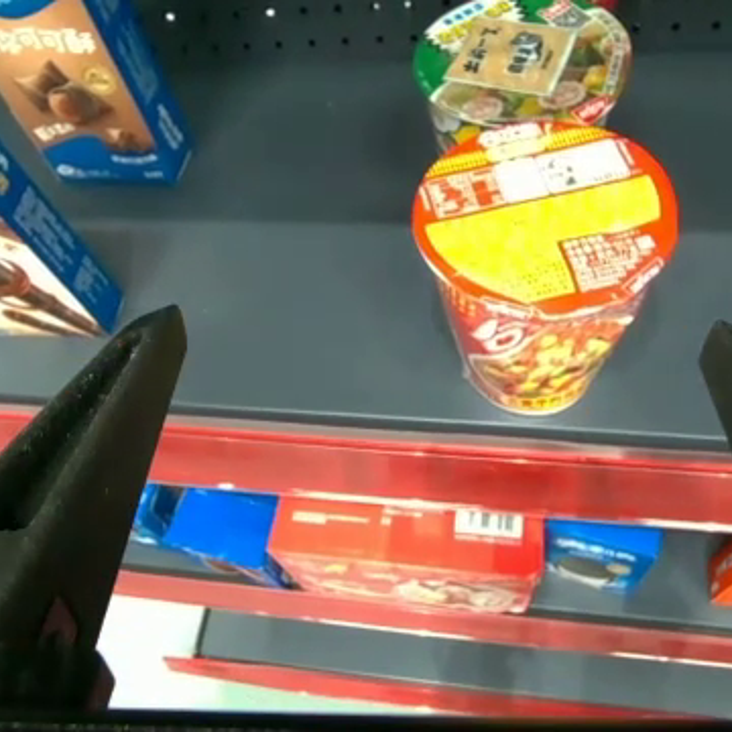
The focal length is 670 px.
- the cup noodle near (x=545, y=216)_width (cm): 8.7
- the cup noodle near (x=545, y=216) z-depth (cm): 23.8
